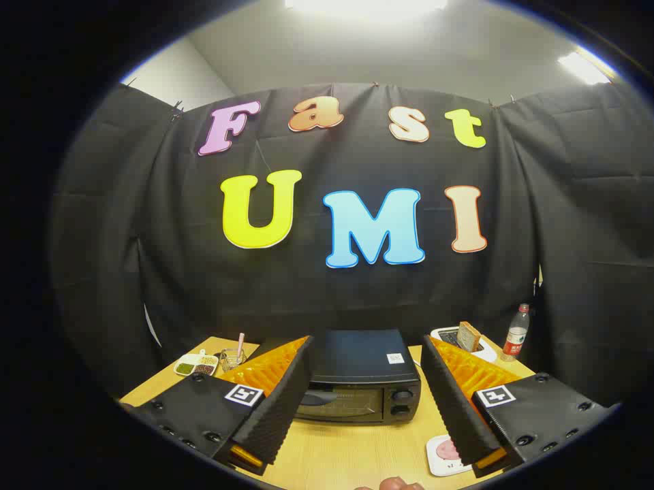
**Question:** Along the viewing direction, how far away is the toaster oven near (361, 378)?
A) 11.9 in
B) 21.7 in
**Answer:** A

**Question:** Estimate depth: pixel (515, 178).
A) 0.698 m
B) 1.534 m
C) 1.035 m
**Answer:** A

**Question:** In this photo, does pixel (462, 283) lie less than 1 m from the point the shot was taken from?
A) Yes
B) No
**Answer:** A

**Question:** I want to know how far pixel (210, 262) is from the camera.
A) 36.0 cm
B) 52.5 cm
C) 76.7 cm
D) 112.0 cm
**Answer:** C

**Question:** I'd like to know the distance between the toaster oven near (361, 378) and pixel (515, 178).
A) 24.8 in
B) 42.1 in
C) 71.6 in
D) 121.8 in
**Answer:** B

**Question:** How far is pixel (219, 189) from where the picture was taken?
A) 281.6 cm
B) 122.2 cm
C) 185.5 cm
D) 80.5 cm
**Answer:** D

